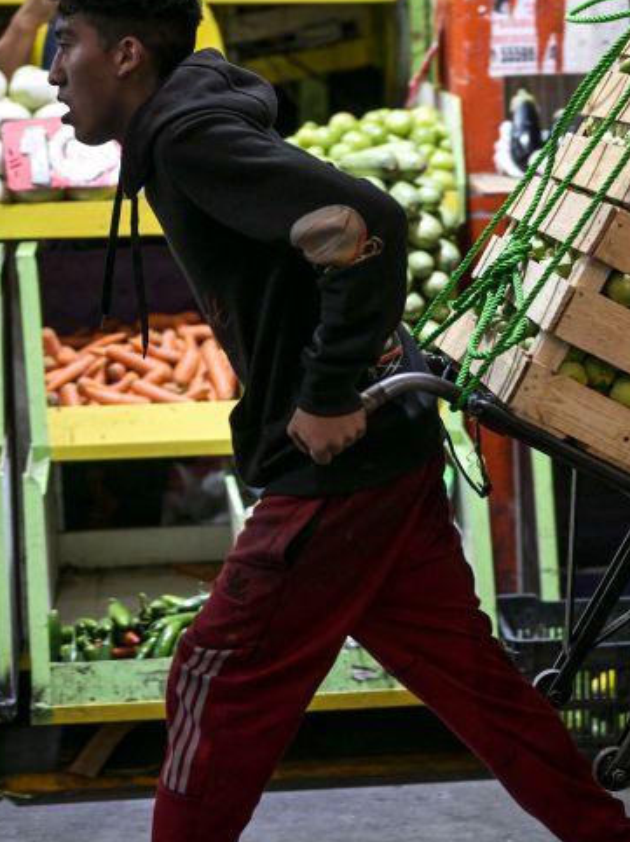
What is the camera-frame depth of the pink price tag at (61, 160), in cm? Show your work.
Opposite edges: (2, 157), (120, 150)
True span across the view ≈ 37.2 cm
Span in the image = √((120 - 2)² + (157 - 150)²) = 118 px
Focal length ≈ 1800 px
Depth = focal length · true span / span in the image = 1800 · 37.2 / 118 = 567.5 cm
